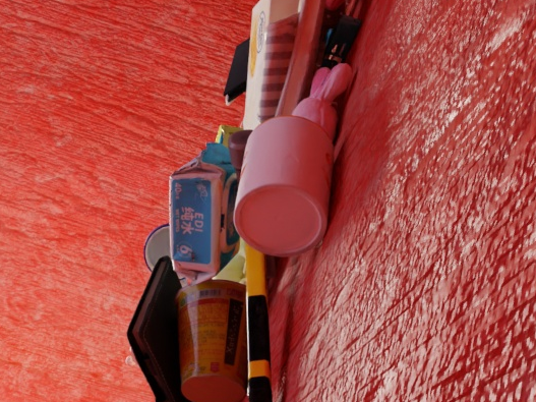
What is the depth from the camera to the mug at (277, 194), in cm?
82.4
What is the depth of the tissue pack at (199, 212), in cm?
100.2
